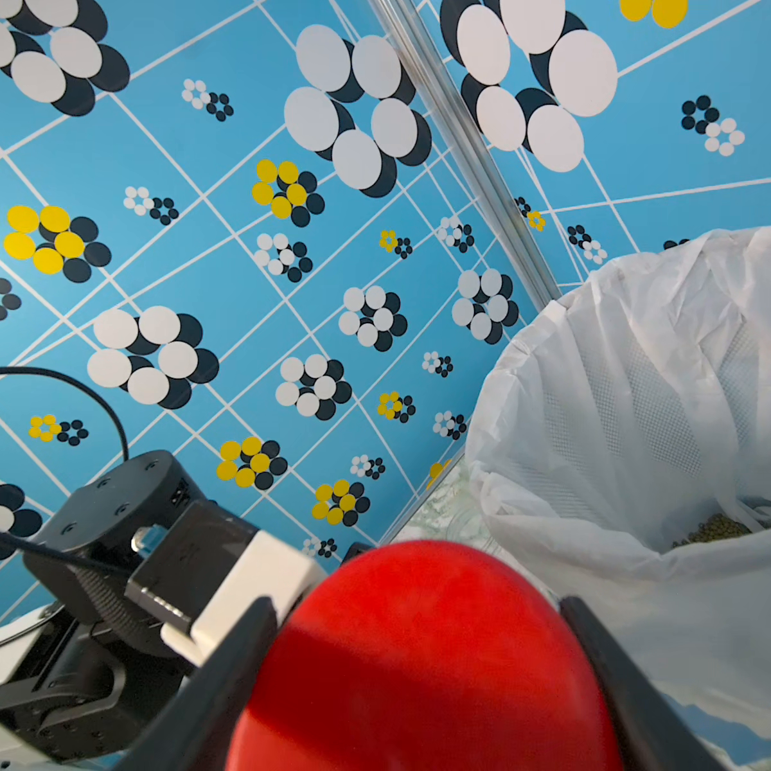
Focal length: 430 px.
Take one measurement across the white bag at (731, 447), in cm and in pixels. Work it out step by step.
Actual size: about 25.4 cm
Edge pixels: (731, 232), (731, 719)
Apparent size = 719 - 232 = 487 px
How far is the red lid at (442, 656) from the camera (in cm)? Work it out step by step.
Actual size: about 5.7 cm
Edge pixels: (267, 656), (584, 656)
Apparent size = 584 - 267 = 317 px
Distance = focal length * actual size / apparent size = 430 * 5.7 / 317 = 7.7 cm
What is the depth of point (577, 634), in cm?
8.2
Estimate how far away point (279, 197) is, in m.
0.593
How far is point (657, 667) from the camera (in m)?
0.212
